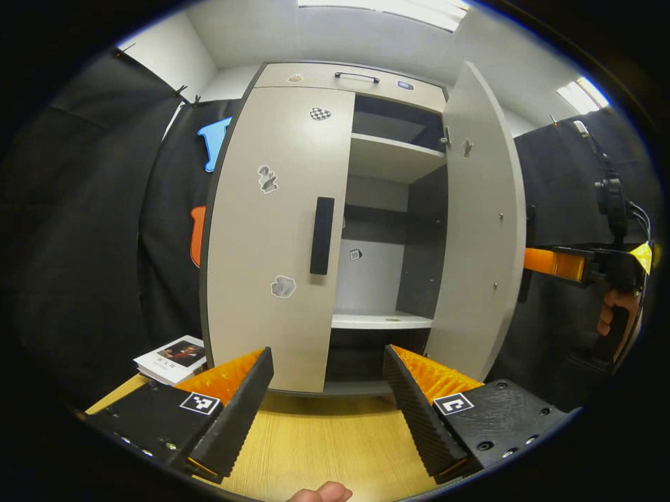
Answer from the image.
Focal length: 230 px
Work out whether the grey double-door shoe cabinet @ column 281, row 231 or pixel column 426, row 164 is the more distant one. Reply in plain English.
Pixel column 426, row 164 is the farther one.
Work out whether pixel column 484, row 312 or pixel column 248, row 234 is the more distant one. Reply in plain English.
Pixel column 248, row 234 is the farther one.
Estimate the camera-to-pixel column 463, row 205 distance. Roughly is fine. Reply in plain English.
Close to 15 inches.
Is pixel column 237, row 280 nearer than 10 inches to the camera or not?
no
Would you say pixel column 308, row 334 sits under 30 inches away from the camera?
yes
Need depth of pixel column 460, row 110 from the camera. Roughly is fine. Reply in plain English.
Approximately 13 inches.
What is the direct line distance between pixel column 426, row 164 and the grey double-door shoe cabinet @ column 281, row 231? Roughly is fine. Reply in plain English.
Looks like 15 inches.
